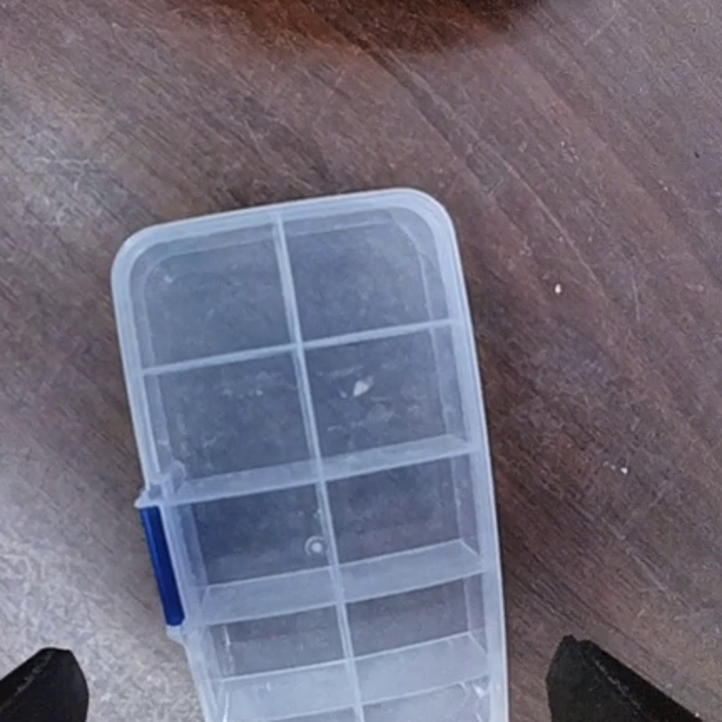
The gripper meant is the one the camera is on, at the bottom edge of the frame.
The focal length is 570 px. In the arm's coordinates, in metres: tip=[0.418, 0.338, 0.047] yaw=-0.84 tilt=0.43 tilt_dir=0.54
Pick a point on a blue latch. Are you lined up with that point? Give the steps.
Blue latch: at (151, 513)
Going straight down, the gripper lands at: (306, 619)
Error right in the image ≈ -0.030 m
Error up in the image ≈ 0.031 m
Image right, in the arm's axes = (cos(yaw), sin(yaw)) = (cos(-0.84), sin(-0.84)) = (0.667, -0.745)
Image up, in the arm's axes = (-sin(yaw), cos(yaw)) = (0.745, 0.667)
Move = error right · image right + error up · image up = -0.030 · (0.667, -0.745) + 0.031 · (0.745, 0.667) = (0.003, 0.043) m
Goal = tip + move = (0.418, 0.338) + (0.003, 0.043) = (0.421, 0.381) m
Distance to move = √(0.003² + 0.043²) = 0.043 m
Lined up (within 0.02 m)? 0.043 ≥ 0.02, so no
